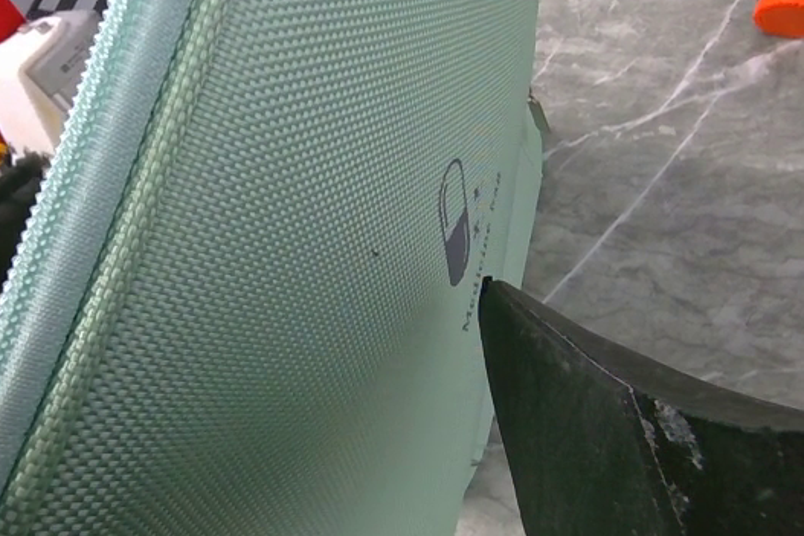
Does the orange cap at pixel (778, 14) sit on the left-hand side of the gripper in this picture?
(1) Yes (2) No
(2) No
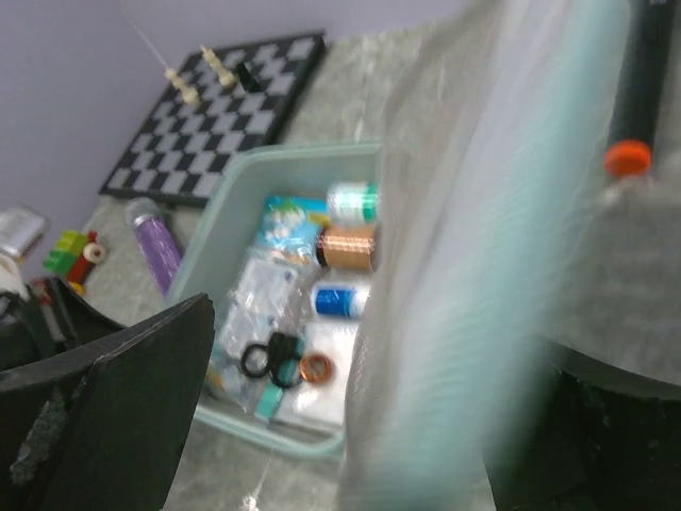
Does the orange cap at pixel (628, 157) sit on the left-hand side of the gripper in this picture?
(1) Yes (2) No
(2) No
